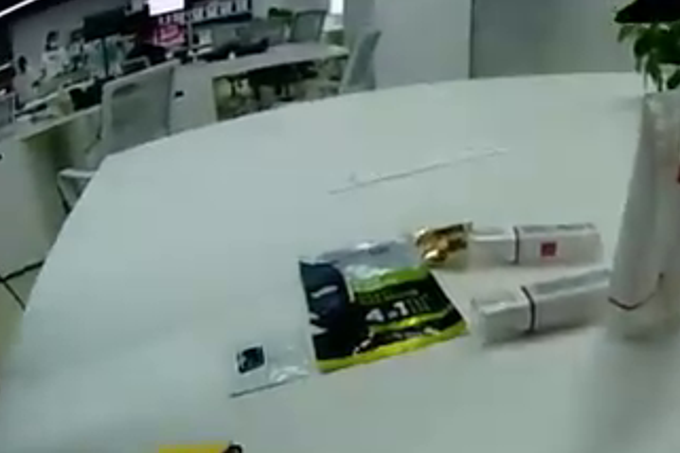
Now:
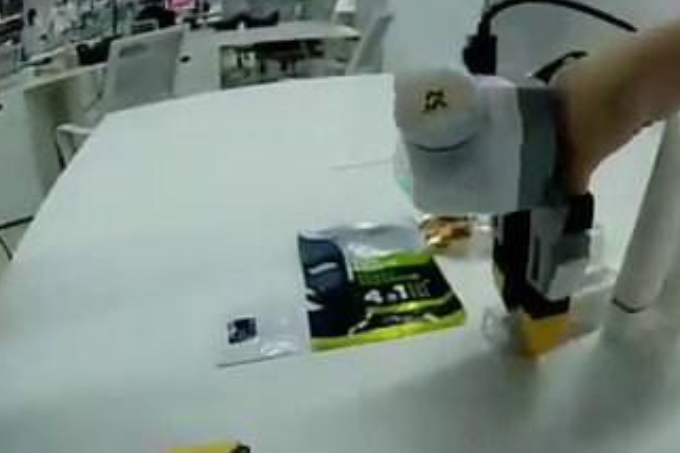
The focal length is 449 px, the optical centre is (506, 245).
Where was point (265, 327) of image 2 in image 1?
[273, 354]
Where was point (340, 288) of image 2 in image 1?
[342, 310]
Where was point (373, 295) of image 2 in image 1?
[375, 314]
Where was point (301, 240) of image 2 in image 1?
[303, 266]
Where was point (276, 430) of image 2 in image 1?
[286, 451]
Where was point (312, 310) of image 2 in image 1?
[316, 333]
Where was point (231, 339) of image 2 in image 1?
[241, 369]
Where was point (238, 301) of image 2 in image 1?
[245, 332]
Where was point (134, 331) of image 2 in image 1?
[148, 368]
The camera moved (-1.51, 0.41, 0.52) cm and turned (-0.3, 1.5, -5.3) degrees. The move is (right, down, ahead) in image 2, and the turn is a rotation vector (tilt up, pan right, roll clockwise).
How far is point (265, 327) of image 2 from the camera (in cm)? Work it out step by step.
Match in image 1: (273, 354)
Lens distortion: too large to triangulate
Depth: about 29.3 cm
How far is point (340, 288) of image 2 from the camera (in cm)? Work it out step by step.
Match in image 1: (342, 310)
Lens distortion: too large to triangulate
Depth: about 33.9 cm
